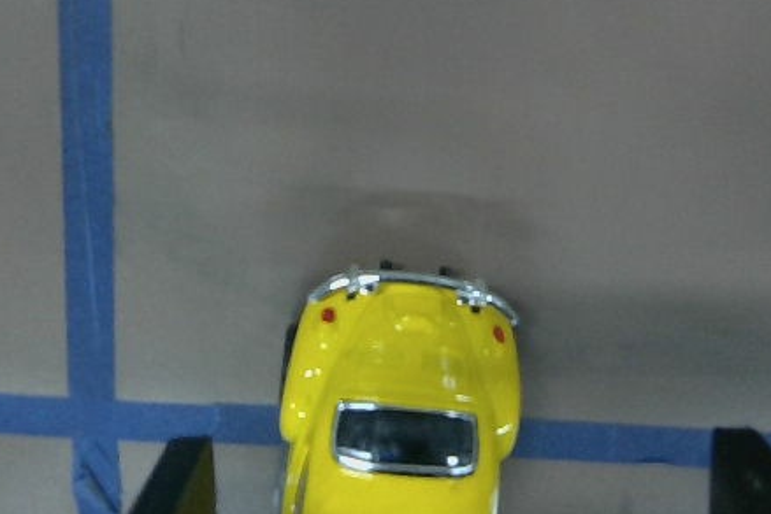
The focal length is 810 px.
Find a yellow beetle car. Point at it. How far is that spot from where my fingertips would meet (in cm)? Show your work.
Where the fingertips would meet: at (458, 456), depth ≈ 16.0 cm
Yellow beetle car: at (399, 439), depth ≈ 14.7 cm
Ahead = object depth - fingertip depth = 14.7 - 16.0 = -1.3 cm
Right of the fingertips ≈ -1.2 cm
Down from the fingertips ≈ -0.8 cm
Total distance = √(ahead² + right² + down²) = √((-1.3)² + (-1.2)² + (-0.8)²) = 1.9 cm
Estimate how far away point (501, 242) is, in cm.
17.1
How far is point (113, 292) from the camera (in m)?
0.172
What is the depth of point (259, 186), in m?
0.167
